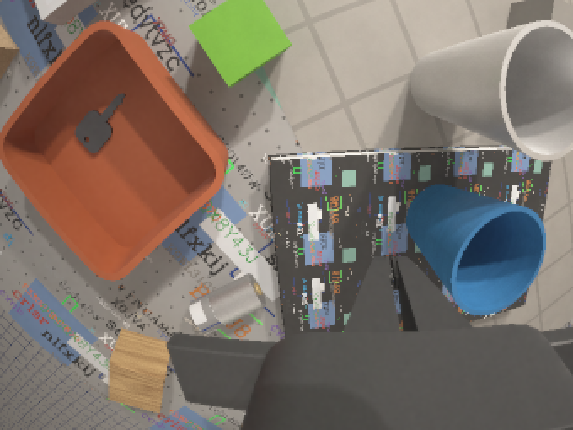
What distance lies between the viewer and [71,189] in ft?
0.739

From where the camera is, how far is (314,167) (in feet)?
0.734

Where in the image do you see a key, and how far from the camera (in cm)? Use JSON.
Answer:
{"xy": [98, 127], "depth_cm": 21.2}

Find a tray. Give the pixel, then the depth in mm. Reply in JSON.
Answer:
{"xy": [127, 166], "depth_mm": 225}

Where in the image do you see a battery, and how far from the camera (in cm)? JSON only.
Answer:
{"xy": [226, 304], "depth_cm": 24.3}

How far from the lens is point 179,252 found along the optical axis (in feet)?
0.828

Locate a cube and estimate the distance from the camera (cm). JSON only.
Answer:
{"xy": [240, 36], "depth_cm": 17.3}

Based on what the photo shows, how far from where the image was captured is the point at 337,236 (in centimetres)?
24.1

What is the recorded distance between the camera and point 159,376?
0.777 ft

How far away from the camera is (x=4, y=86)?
0.647 ft

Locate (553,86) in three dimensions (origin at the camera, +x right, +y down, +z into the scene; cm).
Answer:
(14.4, -7.1, 15.1)

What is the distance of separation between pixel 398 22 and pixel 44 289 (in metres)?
0.334

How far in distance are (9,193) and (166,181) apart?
0.438 feet

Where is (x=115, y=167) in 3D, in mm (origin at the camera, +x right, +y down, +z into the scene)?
(-115, -29, 225)

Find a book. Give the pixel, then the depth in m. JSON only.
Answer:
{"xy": [371, 218], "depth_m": 0.240}

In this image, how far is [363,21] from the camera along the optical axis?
0.693ft

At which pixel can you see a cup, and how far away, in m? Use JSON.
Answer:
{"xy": [487, 257], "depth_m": 0.212}

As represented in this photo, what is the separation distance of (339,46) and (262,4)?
0.224 feet

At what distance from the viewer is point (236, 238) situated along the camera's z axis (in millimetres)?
254
